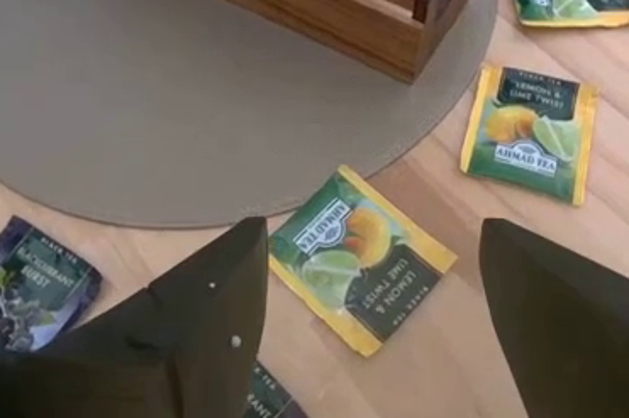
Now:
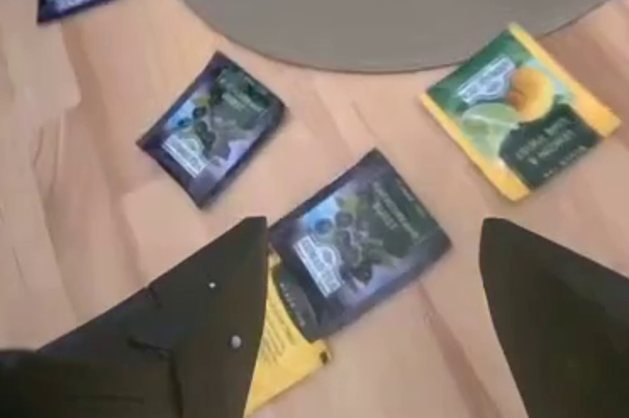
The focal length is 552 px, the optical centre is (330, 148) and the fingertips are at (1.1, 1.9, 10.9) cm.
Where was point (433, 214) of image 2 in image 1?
[283, 384]
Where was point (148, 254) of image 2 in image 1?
out of view
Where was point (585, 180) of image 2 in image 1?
[433, 323]
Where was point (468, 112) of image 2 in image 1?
[309, 263]
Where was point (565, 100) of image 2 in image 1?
[402, 240]
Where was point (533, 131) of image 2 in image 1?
[376, 276]
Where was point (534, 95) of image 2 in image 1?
[373, 238]
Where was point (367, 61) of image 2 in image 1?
[191, 216]
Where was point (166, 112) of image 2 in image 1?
out of view
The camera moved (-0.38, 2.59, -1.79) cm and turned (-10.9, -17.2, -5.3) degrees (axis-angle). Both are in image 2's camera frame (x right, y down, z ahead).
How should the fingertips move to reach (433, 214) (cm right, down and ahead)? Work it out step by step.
Same point in image 1: (283, 384)
Lens distortion: small
Without the rotation = (283, 384) rotated by (10.9, 17.2, 5.3) degrees = (433, 272)
Parallax in y = 272 - 214 = 58 px
Pixels from centre = 272 - 148 = 124 px
Depth = (focal length · move down - pixels from centre · move ahead) / parallax = (552 · 2.59 - 124 · (-1.79)) / 58 = (1429.68 - (-221.96)) / 58 = 1651.64 / 58 = 28.5 cm
Right of the camera = (x - centre x) · depth / focal length = (433 - 330) · 28.5 / 552 = 5.3 cm
Down from the camera = (y - centre y) · depth / focal length = (214 - 148) · 28.5 / 552 = 3.4 cm
Offset = (right, down, depth) - fingertips = (5.3, 3.4, 28.5) - (1.1, 1.9, 10.9) = (4.2, 1.5, 17.6) cm
Between the fingers? no
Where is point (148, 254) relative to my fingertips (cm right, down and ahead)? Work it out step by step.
Same point in image 1: out of view, so can't triangulate
Estimated depth ≈ 30.9 cm
Right of the camera = (x - centre x) · depth / focal length = (148 - 330) · 30.9 / 552 = -10.2 cm
Down from the camera = (y - centre y) · depth / focal length = (254 - 148) · 30.9 / 552 = 5.9 cm
Offset = (right, down, depth) - fingertips = (-10.2, 5.9, 30.9) - (1.1, 1.9, 10.9) = (-11.3, 4.0, 20.0) cm
Between the fingers? no
